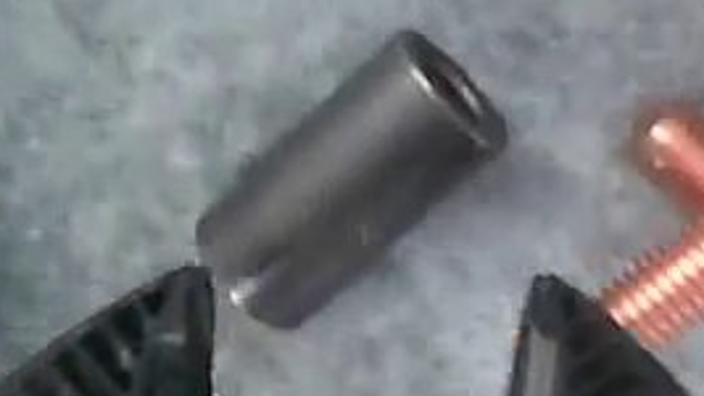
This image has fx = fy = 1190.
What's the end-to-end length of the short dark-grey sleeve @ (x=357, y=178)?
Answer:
I'd say 1.5 in.
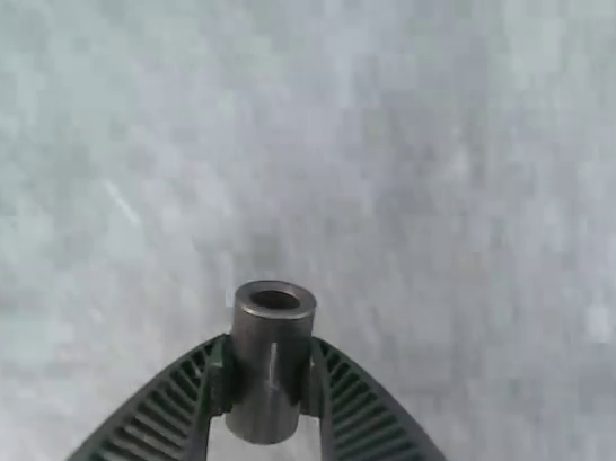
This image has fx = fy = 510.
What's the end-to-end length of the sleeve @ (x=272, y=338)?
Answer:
I'd say 1.5 in.
